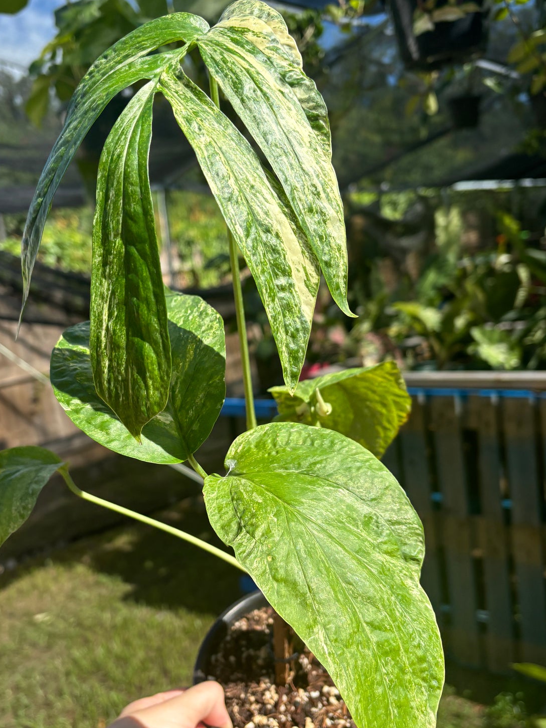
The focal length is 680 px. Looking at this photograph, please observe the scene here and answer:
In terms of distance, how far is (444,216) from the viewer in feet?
10.6

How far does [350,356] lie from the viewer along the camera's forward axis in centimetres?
268

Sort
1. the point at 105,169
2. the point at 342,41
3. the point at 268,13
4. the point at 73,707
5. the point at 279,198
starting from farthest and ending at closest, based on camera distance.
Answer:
the point at 342,41, the point at 73,707, the point at 268,13, the point at 279,198, the point at 105,169

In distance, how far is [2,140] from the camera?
2.42 meters

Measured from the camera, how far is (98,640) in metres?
2.40

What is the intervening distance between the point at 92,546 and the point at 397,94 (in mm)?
2450

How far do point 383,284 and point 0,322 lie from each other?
5.45ft

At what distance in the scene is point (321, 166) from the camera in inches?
18.7

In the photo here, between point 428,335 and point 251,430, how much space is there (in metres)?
2.05

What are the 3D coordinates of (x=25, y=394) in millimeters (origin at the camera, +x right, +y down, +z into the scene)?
(-1156, 144, 3135)

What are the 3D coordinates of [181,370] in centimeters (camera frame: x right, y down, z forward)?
(-9, 1, 69)

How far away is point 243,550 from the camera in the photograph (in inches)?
19.3

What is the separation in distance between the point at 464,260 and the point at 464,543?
200cm

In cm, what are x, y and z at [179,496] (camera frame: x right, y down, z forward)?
(-47, 66, 337)

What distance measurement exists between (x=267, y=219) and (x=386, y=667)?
1.00ft

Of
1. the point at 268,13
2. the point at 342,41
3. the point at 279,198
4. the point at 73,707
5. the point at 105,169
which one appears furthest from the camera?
the point at 342,41

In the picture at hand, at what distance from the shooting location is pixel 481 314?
269 centimetres

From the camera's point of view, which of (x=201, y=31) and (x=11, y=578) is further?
(x=11, y=578)

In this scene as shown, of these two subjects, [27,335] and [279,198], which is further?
[27,335]

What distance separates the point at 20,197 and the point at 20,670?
5.54ft

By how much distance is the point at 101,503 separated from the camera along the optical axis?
27.4 inches

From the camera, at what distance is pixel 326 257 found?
0.44 meters

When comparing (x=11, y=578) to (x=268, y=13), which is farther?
(x=11, y=578)
